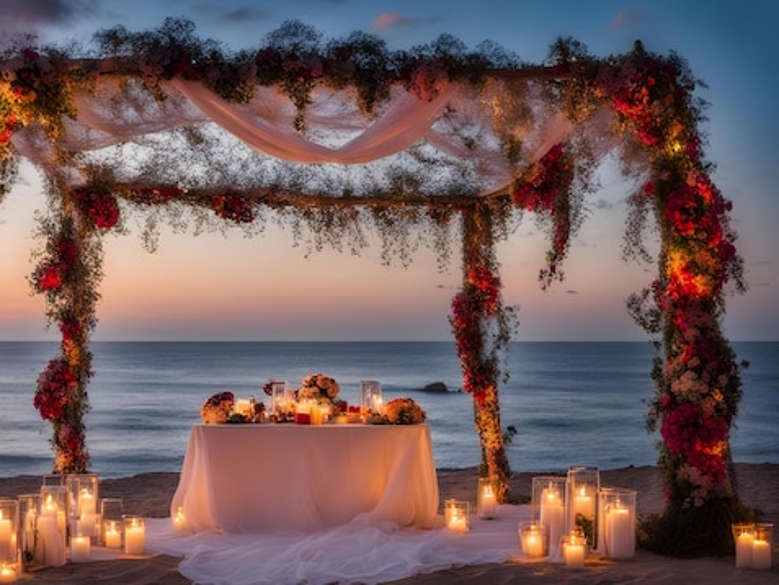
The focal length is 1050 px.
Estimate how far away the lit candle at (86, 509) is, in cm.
752.3
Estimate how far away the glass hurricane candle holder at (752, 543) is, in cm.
630.9
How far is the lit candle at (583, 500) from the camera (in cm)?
697.7
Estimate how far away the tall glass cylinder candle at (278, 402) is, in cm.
827.3
